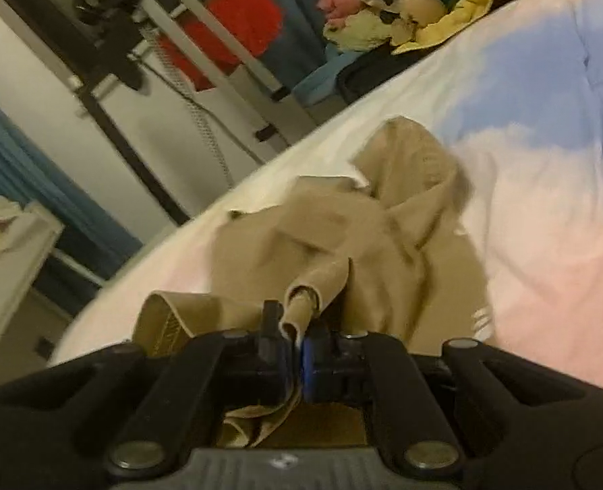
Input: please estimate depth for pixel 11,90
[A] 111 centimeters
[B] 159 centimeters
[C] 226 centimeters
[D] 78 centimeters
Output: B
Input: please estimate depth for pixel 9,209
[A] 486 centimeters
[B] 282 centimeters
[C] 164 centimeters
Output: C
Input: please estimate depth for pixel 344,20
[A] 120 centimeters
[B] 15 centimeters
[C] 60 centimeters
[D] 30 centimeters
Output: A
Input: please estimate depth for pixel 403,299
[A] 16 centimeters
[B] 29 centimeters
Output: B
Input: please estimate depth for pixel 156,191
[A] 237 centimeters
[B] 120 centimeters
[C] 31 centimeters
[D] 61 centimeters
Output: B
